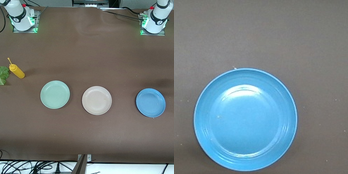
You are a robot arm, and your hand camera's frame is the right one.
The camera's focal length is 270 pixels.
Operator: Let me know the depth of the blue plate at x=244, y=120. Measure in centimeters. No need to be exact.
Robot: 54 centimeters
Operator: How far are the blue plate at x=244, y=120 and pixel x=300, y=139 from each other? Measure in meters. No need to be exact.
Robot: 0.12 meters
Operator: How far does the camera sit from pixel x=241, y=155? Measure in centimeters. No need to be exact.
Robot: 53 centimeters
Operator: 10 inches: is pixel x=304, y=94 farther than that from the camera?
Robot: yep
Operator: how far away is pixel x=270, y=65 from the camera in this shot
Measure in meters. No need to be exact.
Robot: 0.56 meters
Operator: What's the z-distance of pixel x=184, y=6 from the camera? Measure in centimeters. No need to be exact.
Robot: 53 centimeters
